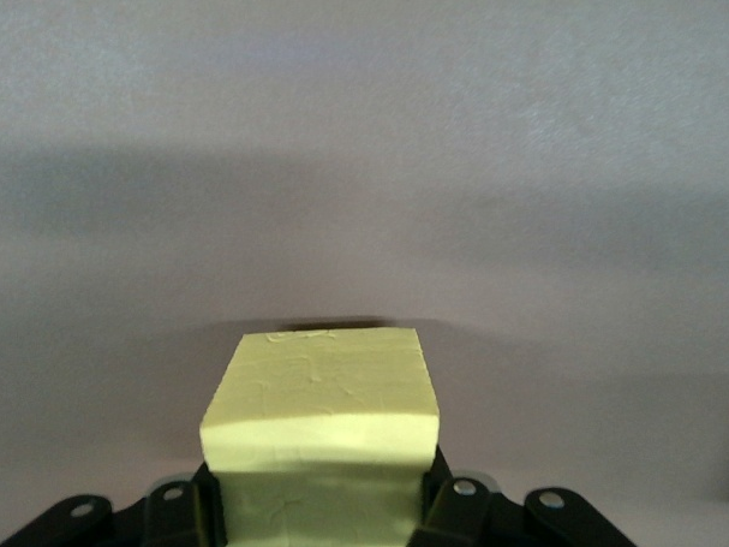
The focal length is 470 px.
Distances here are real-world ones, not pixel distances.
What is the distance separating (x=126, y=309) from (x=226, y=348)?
0.044 meters

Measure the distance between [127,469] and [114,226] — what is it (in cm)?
11.3

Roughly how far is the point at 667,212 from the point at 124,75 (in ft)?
0.696

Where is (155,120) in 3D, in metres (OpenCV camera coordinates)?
(-0.078, -0.057, 0.170)

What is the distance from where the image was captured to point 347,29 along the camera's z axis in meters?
0.163

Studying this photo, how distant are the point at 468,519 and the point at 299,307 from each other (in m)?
0.111

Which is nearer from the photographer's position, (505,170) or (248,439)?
(248,439)

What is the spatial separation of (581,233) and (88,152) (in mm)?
193

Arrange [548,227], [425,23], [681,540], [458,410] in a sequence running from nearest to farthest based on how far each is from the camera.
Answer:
[425,23] < [548,227] < [458,410] < [681,540]

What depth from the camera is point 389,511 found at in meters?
0.125

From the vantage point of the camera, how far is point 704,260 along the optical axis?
187 mm

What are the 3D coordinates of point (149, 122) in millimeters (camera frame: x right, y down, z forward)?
(-80, -56, 170)

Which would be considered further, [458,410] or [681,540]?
[681,540]

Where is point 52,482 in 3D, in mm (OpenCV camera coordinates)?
(-145, 97, 213)

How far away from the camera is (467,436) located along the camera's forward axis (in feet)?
0.684

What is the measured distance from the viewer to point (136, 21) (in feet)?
0.529

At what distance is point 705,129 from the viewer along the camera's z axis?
173 millimetres

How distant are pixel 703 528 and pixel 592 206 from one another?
0.171 metres

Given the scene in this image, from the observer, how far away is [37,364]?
0.197 m

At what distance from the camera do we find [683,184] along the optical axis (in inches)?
7.04

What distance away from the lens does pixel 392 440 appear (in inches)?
4.64

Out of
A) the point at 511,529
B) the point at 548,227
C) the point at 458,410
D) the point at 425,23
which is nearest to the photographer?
the point at 511,529

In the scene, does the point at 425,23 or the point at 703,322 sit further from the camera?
the point at 703,322
